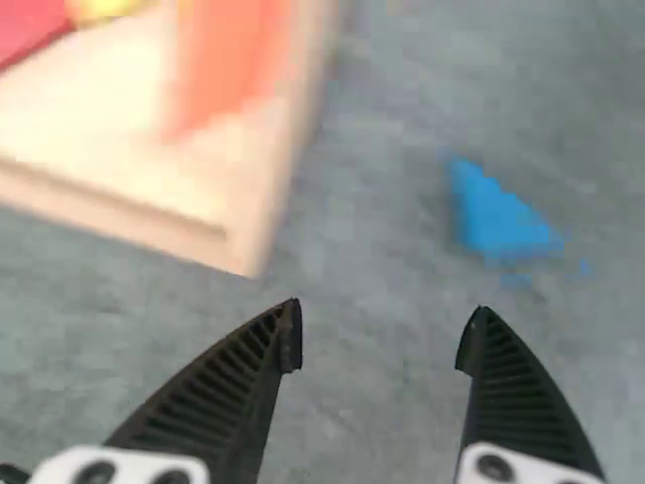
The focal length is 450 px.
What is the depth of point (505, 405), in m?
0.09
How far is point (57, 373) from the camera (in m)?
0.18
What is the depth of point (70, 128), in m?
0.14
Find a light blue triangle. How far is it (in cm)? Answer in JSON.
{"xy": [500, 227], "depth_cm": 15.8}
